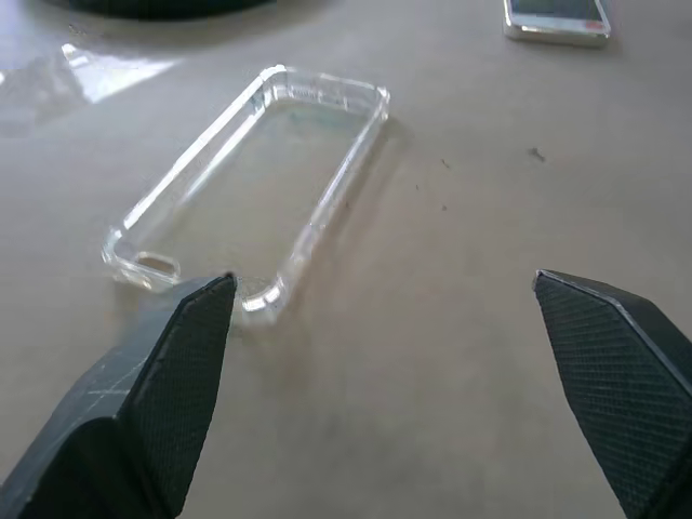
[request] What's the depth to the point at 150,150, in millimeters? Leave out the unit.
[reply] 177
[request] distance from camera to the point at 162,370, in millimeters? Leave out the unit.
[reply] 64
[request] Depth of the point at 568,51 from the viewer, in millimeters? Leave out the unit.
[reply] 240
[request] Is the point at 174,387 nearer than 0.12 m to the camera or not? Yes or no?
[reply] Yes
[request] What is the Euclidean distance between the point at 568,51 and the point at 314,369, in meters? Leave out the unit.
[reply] 0.233
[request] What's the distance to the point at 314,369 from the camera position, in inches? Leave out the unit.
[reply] 4.8
